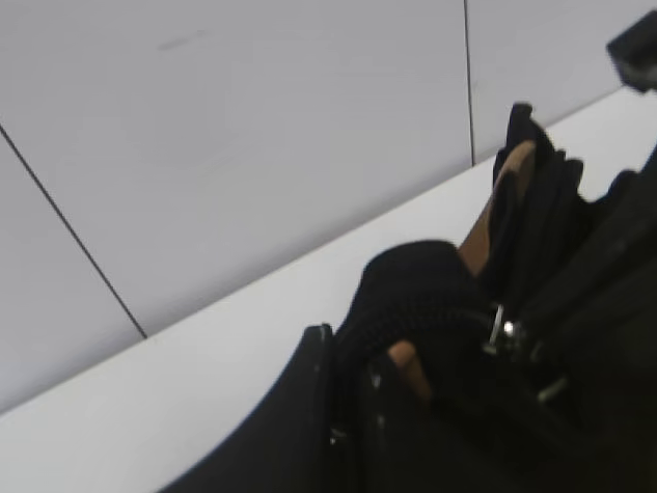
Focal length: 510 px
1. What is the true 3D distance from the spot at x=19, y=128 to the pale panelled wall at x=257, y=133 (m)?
approximately 0.177 m
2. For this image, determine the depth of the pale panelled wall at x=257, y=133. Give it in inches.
approximately 17.5 in
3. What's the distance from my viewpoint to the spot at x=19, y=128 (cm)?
approximately 35.3 cm
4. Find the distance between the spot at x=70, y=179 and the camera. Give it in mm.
approximately 387 mm
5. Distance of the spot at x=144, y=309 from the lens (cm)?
approximately 47.4 cm
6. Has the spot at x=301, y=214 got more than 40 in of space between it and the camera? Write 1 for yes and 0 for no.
0
